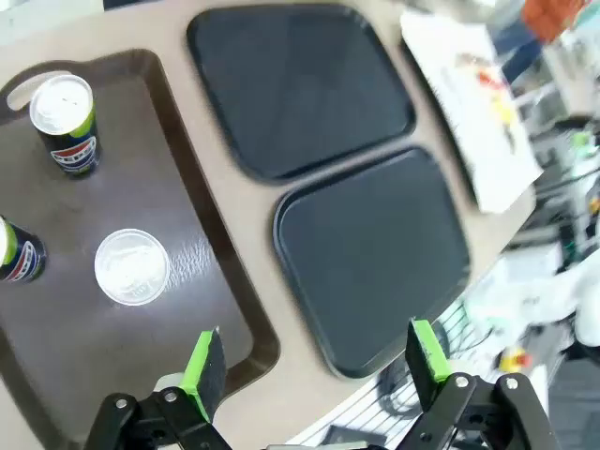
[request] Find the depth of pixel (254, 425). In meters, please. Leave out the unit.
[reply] 0.351
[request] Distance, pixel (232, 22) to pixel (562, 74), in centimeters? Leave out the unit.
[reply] 217.7
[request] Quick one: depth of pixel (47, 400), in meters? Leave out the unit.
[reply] 0.243
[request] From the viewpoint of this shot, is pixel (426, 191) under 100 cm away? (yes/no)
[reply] yes
